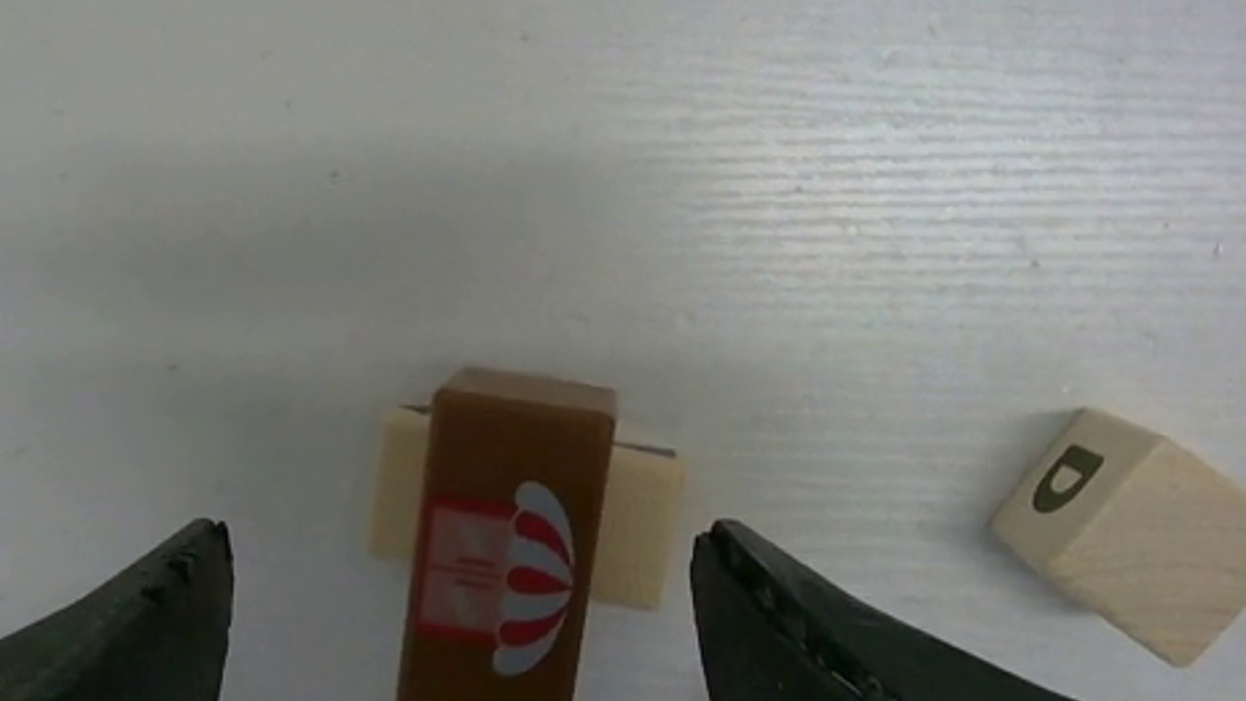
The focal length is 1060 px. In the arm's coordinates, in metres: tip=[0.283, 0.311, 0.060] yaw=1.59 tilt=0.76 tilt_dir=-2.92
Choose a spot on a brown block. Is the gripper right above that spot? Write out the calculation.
Brown block: at (519, 452)
Going straight down, the gripper lands at: (491, 504)
Error right in the image ≈ 0.005 m
Error up in the image ≈ 0.009 m
Image right, in the arm's axes = (cos(yaw), sin(yaw)) = (cos(1.59), sin(1.59)) = (-0.019, 1.000)
Image up, in the arm's axes = (-sin(yaw), cos(yaw)) = (-1.000, -0.019)
Move = error right × image right + error up × image up = 0.005 × (-0.019, 1.000) + 0.009 × (-1.000, -0.019) = (-0.009, 0.005) m
Target = tip + move = (0.283, 0.311) + (-0.009, 0.005) = (0.274, 0.316) m
Length of the move = √((-0.009)² + 0.005²) = 0.010 m
Lined up (within 0.02 m)? 0.010 < 0.02, so yes
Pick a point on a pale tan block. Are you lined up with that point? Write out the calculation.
Pale tan block: at (1126, 519)
Going straight down, the gripper lands at: (491, 504)
Error right in the image ≈ 0.104 m
Error up in the image ≈ -0.004 m
Image right, in the arm's axes = (cos(yaw), sin(yaw)) = (cos(1.59), sin(1.59)) = (-0.019, 1.000)
Image up, in the arm's axes = (-sin(yaw), cos(yaw)) = (-1.000, -0.019)
Move = error right × image right + error up × image up = 0.104 × (-0.019, 1.000) + (-0.004) × (-1.000, -0.019) = (0.002, 0.104) m
Target = tip + move = (0.283, 0.311) + (0.002, 0.104) = (0.285, 0.415) m
Length of the move = √(0.002² + 0.104²) = 0.104 m
Lined up (within 0.02 m)? 0.104 ≥ 0.02, so no
